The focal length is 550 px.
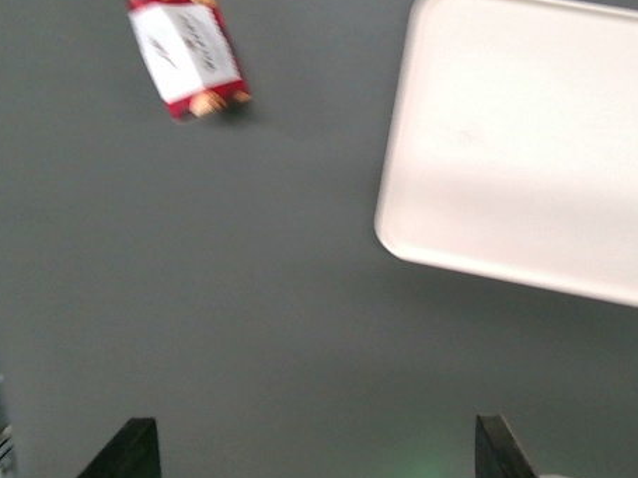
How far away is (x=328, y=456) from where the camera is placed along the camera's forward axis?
2.230 ft

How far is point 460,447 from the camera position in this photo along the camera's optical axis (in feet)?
2.12

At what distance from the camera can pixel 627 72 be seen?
47.8cm

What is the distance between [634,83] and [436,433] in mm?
437

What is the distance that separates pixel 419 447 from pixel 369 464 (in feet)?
0.23

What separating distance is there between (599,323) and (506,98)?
10.26 inches

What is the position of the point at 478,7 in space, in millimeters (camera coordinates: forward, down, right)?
(482, -209, 144)

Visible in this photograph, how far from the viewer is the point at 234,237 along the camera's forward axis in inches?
23.55

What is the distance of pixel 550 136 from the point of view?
511mm

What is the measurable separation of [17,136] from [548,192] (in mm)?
556

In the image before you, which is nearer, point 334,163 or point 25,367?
point 334,163

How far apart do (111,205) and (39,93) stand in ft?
0.43

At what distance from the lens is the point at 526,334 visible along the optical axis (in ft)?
1.91

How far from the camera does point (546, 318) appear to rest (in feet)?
1.88

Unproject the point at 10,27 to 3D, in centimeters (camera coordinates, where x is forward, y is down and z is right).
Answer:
(55.4, -20.8, -30.3)

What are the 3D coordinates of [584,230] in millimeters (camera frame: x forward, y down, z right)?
(535, -8, 269)

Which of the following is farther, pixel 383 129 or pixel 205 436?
pixel 205 436

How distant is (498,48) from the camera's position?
492 millimetres

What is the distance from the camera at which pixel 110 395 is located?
70.1 centimetres

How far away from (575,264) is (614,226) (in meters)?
0.06
